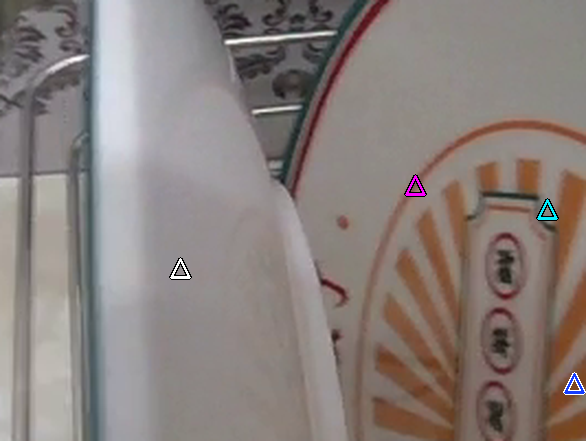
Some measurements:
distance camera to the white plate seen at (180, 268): 7.3 centimetres
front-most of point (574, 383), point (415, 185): Point (574, 383)
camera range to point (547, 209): 14.6 centimetres
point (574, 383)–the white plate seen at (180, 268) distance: 9.1 centimetres
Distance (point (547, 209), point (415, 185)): 4.3 centimetres
